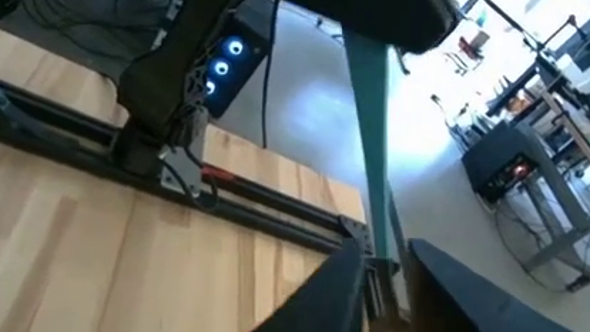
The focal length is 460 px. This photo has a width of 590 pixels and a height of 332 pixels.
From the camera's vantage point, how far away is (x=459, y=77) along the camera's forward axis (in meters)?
4.730

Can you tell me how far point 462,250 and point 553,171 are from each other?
3.231ft

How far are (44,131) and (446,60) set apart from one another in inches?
184.87

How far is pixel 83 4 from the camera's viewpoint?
224.7 cm

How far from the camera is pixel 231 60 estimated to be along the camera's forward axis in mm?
2028

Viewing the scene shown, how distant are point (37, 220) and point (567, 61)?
14.181 ft

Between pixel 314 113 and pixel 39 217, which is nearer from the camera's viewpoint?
pixel 39 217

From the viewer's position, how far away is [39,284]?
0.455 metres

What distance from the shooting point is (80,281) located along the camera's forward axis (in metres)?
0.477

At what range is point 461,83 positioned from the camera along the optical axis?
4714 millimetres

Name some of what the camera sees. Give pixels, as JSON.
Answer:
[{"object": "teal handle", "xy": [381, 250]}]

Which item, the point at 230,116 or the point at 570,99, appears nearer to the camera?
the point at 230,116

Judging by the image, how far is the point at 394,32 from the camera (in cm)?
10.5

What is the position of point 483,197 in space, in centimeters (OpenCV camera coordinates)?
(148.3, 24.5, 351.0)

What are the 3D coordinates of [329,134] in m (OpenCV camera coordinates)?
(0.217, -0.188, 2.828)

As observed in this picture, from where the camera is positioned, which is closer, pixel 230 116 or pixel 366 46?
pixel 366 46

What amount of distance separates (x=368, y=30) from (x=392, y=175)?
284.7 cm

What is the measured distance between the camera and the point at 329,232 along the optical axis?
28.69 inches
